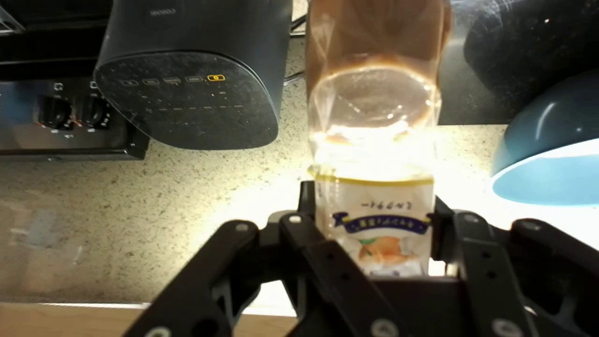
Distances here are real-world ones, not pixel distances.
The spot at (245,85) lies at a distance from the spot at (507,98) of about 37.9 cm.
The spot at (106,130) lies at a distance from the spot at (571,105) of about 68.8 cm.
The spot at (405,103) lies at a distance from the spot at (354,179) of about 3.5 cm.
